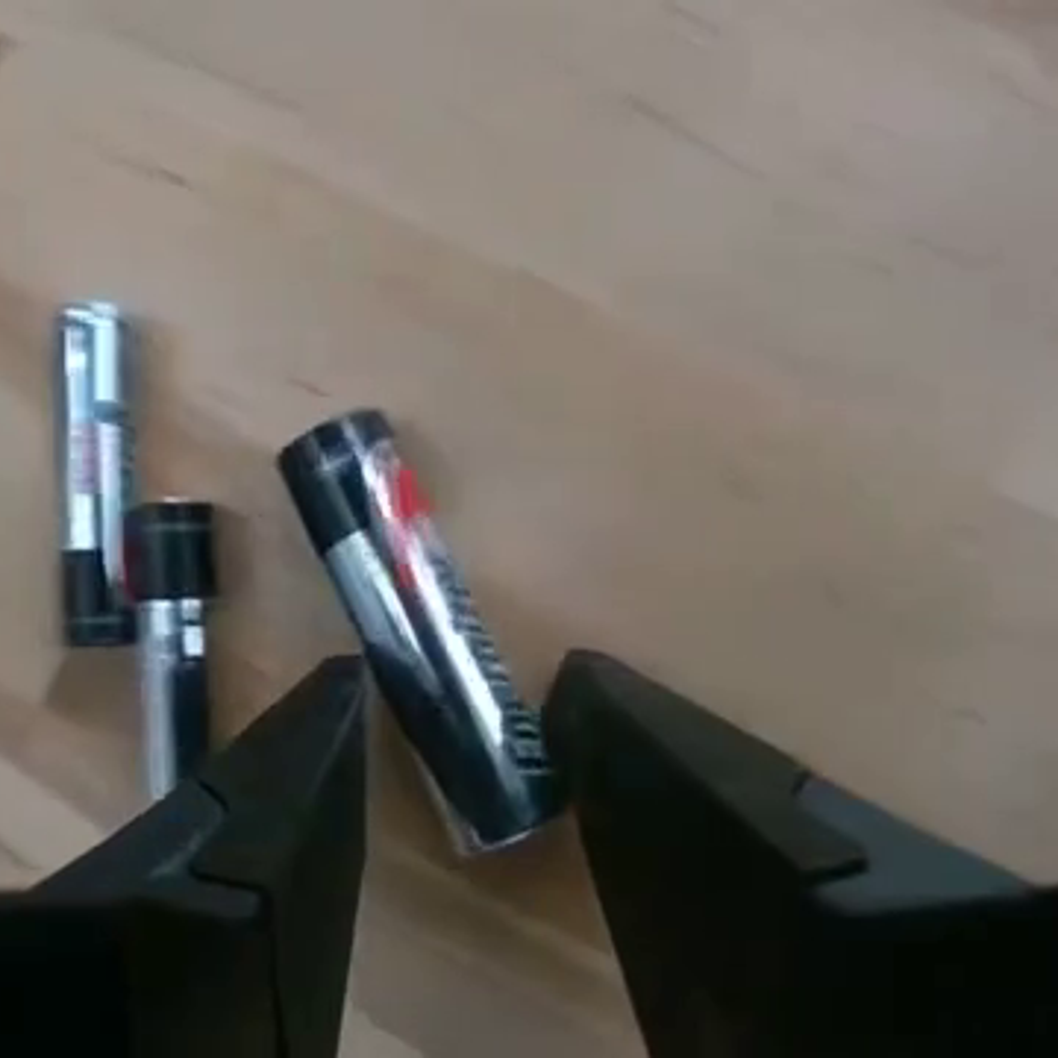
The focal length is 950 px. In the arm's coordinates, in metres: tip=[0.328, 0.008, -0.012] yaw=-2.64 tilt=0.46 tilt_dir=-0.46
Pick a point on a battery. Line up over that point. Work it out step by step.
Battery: pixel (421, 630)
Going straight down, the gripper lands at: (486, 693)
Offset right in the picture ≈ -0.006 m
Offset up in the picture ≈ 0.007 m
Picture right, in the arm's axes = (cos(yaw), sin(yaw)) = (cos(-2.64), sin(-2.64)) = (-0.877, -0.481)
Picture up, in the arm's axes = (-sin(yaw), cos(yaw)) = (0.481, -0.877)
Move = offset right × picture right + offset up × picture up = -0.006 × (-0.877, -0.481) + 0.007 × (0.481, -0.877) = (0.009, -0.003) m
Goal = tip + move = (0.328, 0.008) + (0.009, -0.003) = (0.337, 0.005) m
Length of the move = √(0.009² + (-0.003)²) = 0.009 m
Lined up to begin with (within 0.02 m)? 0.009 < 0.02, so yes
